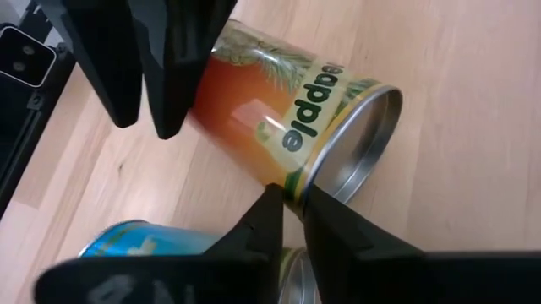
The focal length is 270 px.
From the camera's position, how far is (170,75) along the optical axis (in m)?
0.102

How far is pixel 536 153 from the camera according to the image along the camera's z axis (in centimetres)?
12.7

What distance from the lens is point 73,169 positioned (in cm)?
23.6

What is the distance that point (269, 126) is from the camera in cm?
10.3

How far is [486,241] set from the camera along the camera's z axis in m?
0.123

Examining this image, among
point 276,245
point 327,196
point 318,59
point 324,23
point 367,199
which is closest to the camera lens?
point 276,245

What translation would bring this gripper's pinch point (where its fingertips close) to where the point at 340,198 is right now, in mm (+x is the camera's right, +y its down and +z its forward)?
(27, 6, 35)

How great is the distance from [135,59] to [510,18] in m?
0.196

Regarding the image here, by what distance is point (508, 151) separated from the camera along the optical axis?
0.429 feet

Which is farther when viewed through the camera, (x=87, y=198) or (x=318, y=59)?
(x=87, y=198)

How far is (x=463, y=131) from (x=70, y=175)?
28.9 cm

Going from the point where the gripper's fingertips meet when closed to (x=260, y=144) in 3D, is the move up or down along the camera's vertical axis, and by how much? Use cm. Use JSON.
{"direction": "up", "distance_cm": 2.1}

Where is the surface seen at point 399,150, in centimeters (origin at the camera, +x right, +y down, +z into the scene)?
(7.0, -0.1, 14.8)

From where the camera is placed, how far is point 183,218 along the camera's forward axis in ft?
0.597

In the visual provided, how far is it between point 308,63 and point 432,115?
0.275 ft

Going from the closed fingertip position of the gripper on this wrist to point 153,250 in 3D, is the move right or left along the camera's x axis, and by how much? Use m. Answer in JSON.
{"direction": "left", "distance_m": 0.055}

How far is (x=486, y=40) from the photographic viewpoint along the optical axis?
0.150 meters

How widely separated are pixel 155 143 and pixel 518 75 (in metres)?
0.230

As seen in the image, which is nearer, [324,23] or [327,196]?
[327,196]

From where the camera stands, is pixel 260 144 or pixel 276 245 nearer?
pixel 276 245

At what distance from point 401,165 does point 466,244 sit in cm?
4.6

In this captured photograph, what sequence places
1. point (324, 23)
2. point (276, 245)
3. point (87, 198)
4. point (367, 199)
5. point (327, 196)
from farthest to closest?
point (87, 198) → point (324, 23) → point (367, 199) → point (327, 196) → point (276, 245)

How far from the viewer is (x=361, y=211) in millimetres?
146

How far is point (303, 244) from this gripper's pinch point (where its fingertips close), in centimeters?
5.3

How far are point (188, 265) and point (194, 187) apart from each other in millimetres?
158

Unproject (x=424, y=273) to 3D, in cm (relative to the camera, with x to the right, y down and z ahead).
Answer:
(2.1, 1.6, 3.7)

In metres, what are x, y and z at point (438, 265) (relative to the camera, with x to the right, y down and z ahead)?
(0.022, 0.014, 0.035)
